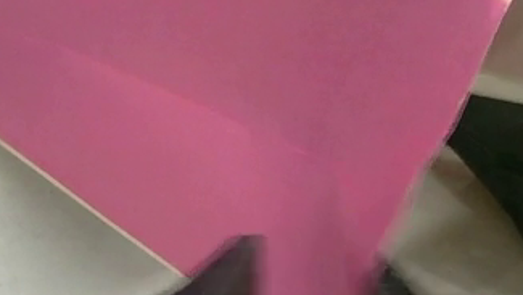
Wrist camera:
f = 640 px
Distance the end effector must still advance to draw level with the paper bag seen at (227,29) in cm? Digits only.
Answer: 2.1
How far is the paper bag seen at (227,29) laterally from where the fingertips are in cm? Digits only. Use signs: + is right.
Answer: -1.6
